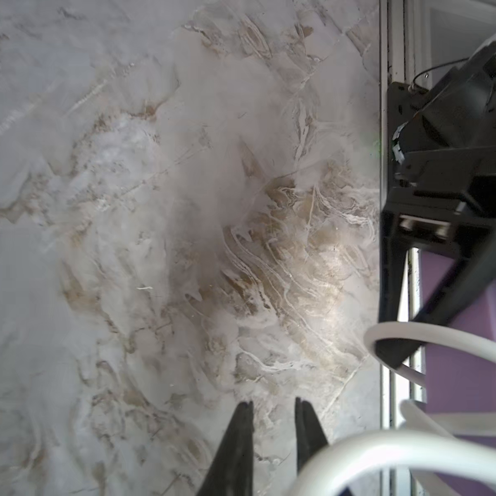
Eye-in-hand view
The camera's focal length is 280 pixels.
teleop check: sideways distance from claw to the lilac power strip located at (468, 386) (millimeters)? right: 80mm
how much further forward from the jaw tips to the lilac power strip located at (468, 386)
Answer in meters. 0.018m
